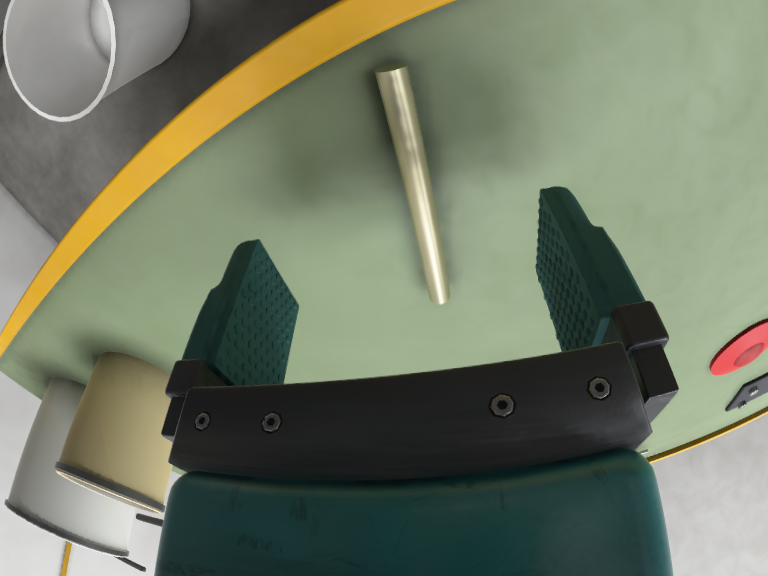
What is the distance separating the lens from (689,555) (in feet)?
9.099

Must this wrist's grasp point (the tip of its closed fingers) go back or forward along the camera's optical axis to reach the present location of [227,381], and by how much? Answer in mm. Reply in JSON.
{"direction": "back", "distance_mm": 33}

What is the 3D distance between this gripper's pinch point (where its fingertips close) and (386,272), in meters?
0.074

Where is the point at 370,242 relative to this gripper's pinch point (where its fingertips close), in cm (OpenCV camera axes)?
(-1.4, -1.1, 5.9)

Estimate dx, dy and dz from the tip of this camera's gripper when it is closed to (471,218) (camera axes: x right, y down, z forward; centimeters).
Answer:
(3.5, -2.1, 4.5)

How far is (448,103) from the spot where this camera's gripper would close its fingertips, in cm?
6.4

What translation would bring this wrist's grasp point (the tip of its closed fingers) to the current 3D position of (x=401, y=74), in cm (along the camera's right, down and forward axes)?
(-0.1, -6.3, -1.4)

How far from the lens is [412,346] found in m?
0.257

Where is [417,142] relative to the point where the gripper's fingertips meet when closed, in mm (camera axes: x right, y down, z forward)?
(6, -44, 6)

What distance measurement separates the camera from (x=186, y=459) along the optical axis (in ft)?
0.214

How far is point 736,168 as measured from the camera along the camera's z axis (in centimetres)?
13.5

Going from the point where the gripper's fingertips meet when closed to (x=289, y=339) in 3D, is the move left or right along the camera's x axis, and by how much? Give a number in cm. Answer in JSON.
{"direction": "left", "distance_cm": 4.2}

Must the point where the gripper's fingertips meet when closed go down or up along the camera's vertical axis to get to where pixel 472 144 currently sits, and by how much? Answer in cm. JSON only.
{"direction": "up", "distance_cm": 4.8}

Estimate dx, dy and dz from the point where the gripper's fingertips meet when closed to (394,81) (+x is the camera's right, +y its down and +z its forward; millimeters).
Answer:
(-3, -60, -13)

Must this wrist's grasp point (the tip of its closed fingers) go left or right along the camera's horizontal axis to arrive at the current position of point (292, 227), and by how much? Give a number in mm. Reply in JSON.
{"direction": "left", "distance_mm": 53}

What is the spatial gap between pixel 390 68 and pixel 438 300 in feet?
0.404

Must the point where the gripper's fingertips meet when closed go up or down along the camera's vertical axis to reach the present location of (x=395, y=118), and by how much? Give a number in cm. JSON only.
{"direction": "up", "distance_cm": 5.1}

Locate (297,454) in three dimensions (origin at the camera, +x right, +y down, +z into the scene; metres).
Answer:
(-0.016, 0.030, 0.062)
